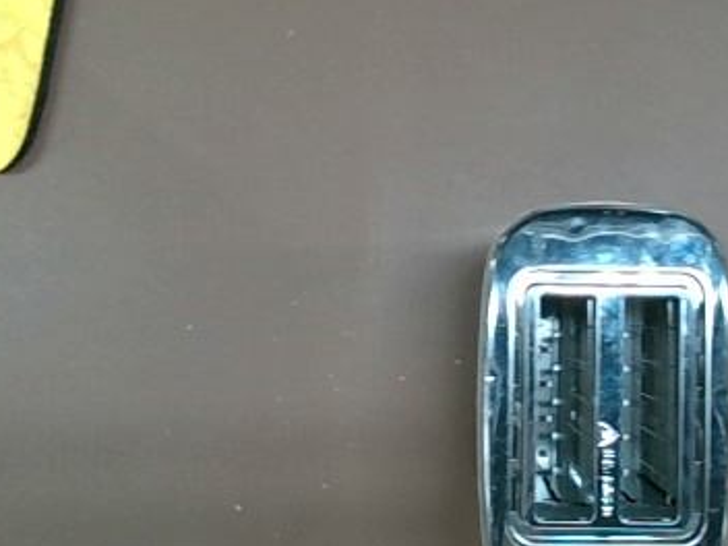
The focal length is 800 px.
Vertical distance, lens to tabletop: 66.8 centimetres
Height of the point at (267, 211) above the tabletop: 0.0 centimetres
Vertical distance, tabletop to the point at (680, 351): 17.5 centimetres
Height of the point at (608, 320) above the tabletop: 18.1 centimetres
